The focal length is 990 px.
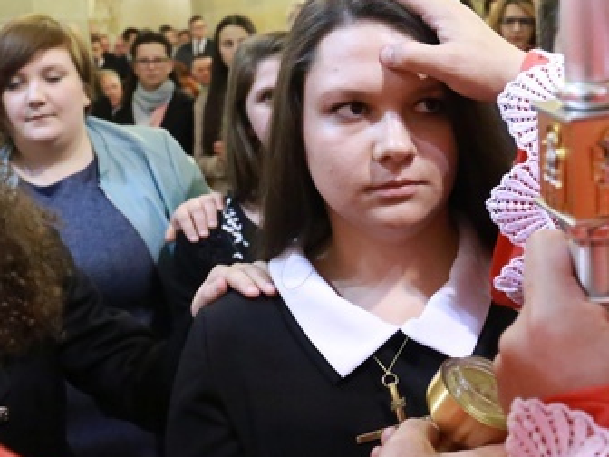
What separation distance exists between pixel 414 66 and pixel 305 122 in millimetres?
290

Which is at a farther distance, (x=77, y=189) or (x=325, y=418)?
(x=77, y=189)

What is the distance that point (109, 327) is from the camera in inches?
98.6

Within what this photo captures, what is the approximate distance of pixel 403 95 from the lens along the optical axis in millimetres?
1719

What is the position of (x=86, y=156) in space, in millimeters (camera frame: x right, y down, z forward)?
(-758, -250, 3424)

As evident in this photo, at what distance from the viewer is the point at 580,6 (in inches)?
28.5

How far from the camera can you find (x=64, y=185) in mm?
3339

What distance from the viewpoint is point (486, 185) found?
1841 millimetres

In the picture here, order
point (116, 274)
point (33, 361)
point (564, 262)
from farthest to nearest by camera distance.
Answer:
point (116, 274), point (33, 361), point (564, 262)

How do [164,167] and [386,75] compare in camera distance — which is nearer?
[386,75]

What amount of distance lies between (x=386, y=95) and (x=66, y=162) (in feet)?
6.35

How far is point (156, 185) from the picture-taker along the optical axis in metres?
3.47

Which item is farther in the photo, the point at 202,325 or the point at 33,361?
the point at 33,361

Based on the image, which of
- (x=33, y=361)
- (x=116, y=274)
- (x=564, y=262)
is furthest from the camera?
(x=116, y=274)

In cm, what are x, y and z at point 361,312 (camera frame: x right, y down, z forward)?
(10, 15, 172)

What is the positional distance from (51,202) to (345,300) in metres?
1.79

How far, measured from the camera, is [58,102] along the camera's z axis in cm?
330

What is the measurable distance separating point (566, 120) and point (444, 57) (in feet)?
2.71

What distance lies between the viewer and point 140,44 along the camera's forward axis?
702 centimetres

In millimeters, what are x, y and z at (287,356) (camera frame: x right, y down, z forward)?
(-30, 221, 1730)

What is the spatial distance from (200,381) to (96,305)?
866mm

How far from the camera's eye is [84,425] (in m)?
2.85

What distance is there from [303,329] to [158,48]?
219 inches
